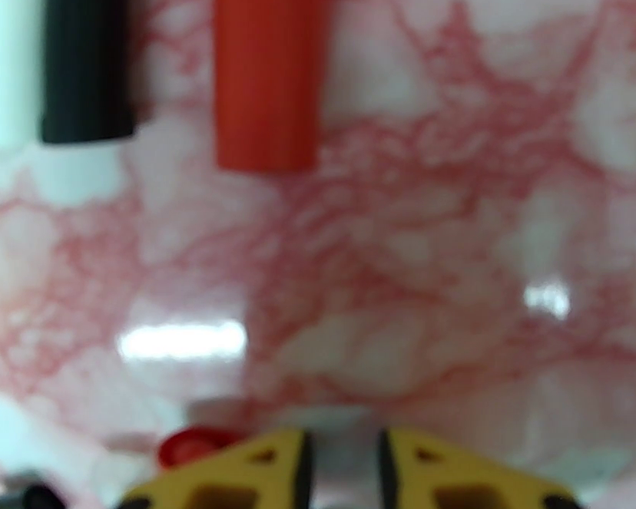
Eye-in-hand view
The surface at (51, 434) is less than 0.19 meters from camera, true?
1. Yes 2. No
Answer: 1
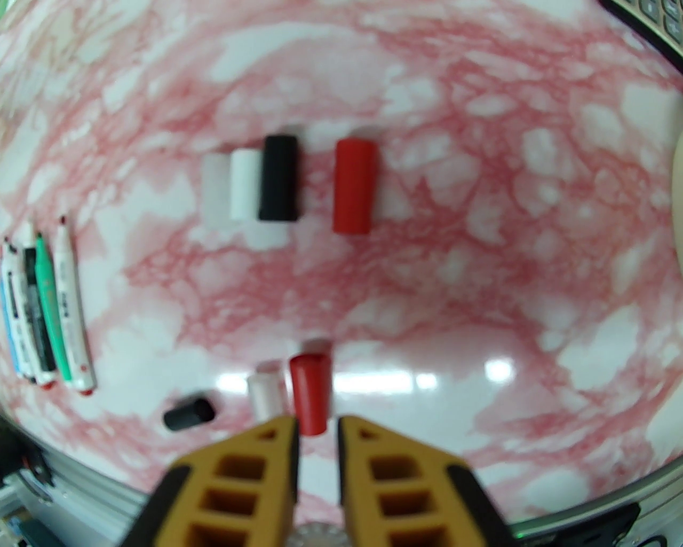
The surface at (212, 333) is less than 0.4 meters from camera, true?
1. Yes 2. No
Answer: 1
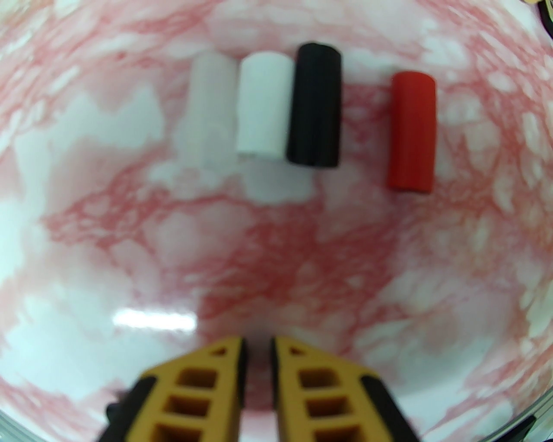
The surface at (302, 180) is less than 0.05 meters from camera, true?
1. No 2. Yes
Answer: 1
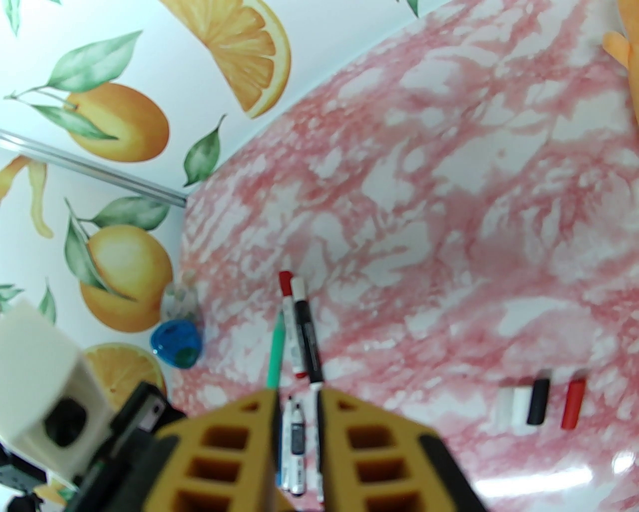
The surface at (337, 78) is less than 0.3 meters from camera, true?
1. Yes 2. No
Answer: 2
